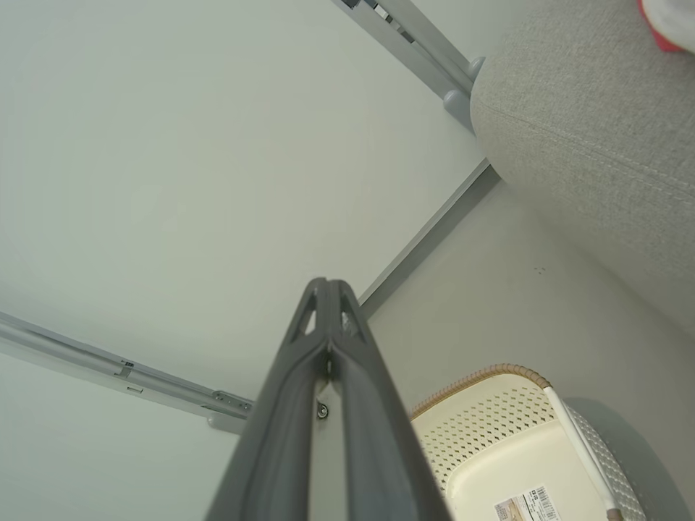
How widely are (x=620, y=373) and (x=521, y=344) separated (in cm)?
14.3

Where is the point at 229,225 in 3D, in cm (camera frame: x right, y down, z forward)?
(-26.0, -7.8, 76.4)

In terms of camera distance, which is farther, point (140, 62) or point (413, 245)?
point (413, 245)

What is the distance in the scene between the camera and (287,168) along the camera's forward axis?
71.3cm

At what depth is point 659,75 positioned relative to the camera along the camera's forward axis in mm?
218

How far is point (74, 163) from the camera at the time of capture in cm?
64.5

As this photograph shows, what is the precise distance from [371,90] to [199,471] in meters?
0.870

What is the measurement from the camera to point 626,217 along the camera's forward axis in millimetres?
257

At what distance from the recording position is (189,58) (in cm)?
58.6

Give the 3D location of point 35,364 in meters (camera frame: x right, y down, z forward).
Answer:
(-0.654, 0.220, 0.677)

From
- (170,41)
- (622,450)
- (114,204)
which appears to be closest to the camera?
(622,450)

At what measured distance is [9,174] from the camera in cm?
57.4

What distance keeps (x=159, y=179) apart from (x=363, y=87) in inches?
17.30

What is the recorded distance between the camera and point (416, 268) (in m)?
0.908

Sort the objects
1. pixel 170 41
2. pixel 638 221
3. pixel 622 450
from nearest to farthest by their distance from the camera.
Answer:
pixel 638 221 → pixel 622 450 → pixel 170 41

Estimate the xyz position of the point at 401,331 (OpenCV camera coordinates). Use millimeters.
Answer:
(125, 165, 839)

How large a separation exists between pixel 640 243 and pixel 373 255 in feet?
2.005

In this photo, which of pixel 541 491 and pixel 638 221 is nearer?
pixel 638 221

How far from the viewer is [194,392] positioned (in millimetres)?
866

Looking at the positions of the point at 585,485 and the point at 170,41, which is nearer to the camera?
the point at 585,485

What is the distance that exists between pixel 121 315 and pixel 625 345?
37.86 inches

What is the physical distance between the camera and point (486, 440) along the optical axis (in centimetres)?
51.9

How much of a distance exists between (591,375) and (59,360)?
38.47 inches
